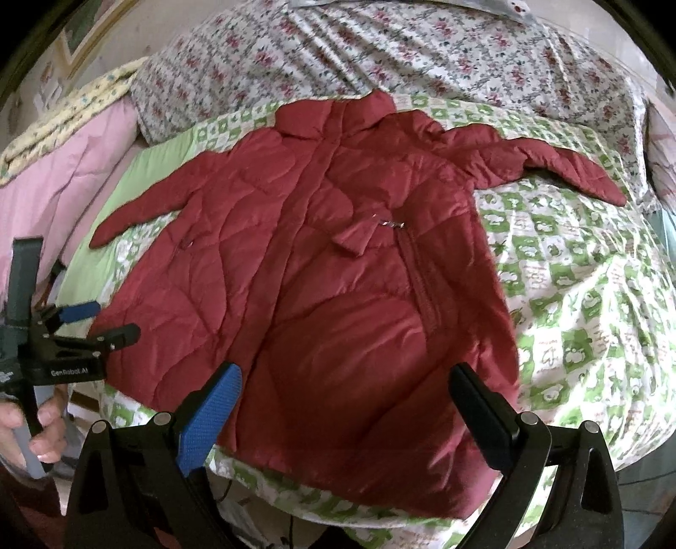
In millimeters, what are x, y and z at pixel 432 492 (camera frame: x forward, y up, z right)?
(95, -101, 45)

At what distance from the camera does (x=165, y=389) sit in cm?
22.0

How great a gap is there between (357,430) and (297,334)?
99 millimetres

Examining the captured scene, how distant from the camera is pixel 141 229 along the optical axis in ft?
1.447

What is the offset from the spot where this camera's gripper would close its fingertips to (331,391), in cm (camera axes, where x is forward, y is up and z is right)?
(3.3, -3.1, -0.8)

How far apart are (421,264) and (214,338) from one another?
0.750 feet

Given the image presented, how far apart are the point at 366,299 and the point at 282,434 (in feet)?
0.429

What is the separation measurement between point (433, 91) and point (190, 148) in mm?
678

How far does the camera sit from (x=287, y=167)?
0.396 m

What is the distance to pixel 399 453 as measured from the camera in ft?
0.393

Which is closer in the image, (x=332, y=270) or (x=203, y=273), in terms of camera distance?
(x=332, y=270)

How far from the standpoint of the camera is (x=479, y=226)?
0.766 ft

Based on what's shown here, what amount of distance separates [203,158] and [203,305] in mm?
380

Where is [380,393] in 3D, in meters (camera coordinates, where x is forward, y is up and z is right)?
(0.152, -0.065, 0.024)

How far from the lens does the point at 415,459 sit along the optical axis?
111 millimetres

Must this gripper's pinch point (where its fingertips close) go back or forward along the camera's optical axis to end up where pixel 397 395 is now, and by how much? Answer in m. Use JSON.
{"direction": "forward", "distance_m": 0.020}

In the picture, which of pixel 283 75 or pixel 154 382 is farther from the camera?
pixel 283 75

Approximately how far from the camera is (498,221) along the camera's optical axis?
0.281 metres

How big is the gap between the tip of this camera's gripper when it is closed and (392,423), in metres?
0.051

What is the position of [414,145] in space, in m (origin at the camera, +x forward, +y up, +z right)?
(0.346, 0.220, 0.111)

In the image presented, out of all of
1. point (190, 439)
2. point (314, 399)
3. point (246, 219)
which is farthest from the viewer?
point (246, 219)

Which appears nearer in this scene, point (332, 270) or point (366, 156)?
point (332, 270)

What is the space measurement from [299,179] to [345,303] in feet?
0.824

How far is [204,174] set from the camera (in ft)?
1.424

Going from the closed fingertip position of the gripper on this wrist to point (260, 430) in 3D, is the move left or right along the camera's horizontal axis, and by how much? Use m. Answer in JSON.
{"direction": "left", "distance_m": 0.069}

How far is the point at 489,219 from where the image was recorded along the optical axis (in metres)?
0.286

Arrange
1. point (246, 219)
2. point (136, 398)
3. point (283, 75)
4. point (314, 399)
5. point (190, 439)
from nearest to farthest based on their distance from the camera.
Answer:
point (190, 439) < point (314, 399) < point (136, 398) < point (246, 219) < point (283, 75)
